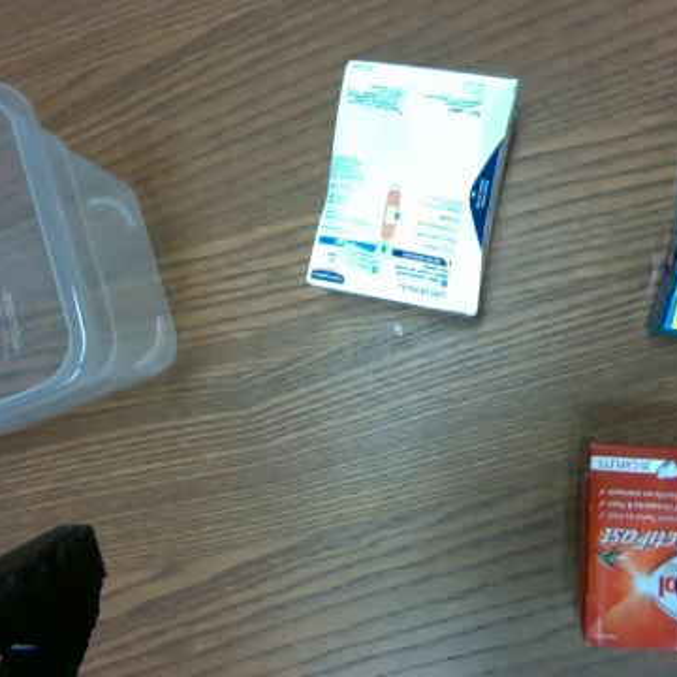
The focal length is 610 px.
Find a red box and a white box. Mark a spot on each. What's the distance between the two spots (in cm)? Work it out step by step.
Red box: pixel (661, 489), depth ≈ 26.3 cm
White box: pixel (422, 115), depth ≈ 28.1 cm
Difference in the image plane ≈ 19.7 cm
Depth difference = 28.1 − 26.3 = 1.8 cm
Distance = √(difference in the image plane² + depth difference²) = √(19.7² + 1.8²) = 19.8 cm
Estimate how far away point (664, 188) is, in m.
0.299
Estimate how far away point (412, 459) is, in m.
0.311
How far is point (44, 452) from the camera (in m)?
0.344
